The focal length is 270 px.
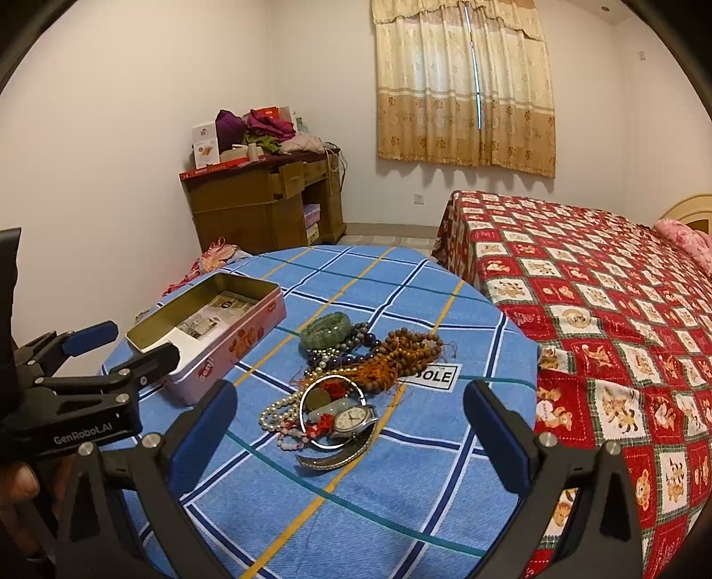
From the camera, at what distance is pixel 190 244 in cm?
137.9

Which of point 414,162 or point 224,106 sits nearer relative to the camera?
point 224,106

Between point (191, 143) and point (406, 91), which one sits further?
point (406, 91)

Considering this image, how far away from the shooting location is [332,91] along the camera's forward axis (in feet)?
5.672

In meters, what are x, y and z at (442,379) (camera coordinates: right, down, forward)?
(0.094, 0.074, 0.251)

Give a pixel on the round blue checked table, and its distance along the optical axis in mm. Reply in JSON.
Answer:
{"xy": [401, 486], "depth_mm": 161}

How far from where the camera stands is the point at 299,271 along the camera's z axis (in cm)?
48.7

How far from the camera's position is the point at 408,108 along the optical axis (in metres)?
1.656

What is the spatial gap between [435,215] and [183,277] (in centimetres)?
195.6

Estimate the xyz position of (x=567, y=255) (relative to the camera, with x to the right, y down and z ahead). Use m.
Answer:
(0.531, -0.116, 0.492)

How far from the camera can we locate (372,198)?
7.264 feet

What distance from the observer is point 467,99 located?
4.849 feet

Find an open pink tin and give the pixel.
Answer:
[214, 330]

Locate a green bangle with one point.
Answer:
[324,328]

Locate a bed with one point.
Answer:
[600, 285]

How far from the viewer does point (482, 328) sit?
0.940 ft

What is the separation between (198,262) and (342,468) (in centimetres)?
141.0

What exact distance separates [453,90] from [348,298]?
206.1cm

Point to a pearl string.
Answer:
[278, 408]

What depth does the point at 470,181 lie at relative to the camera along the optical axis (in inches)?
74.83

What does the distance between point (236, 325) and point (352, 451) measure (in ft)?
0.619

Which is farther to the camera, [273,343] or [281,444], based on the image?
[273,343]

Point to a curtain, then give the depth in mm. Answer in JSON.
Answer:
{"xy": [463, 85], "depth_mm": 1418}
